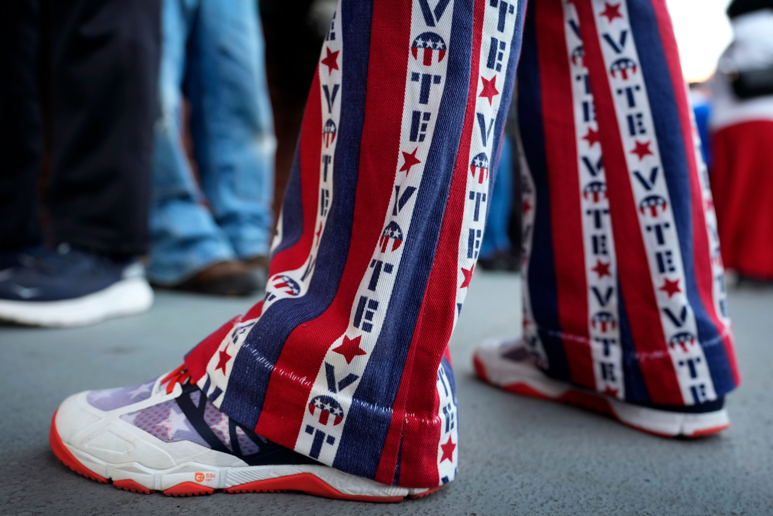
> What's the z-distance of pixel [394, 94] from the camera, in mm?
429 millimeters.
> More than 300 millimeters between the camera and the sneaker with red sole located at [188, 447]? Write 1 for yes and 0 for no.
1
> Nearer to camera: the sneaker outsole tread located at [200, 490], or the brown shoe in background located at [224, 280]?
The sneaker outsole tread.
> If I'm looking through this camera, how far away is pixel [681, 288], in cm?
57 centimeters.
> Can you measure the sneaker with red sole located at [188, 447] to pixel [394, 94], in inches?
11 inches.
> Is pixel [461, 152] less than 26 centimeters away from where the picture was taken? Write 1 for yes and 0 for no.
0
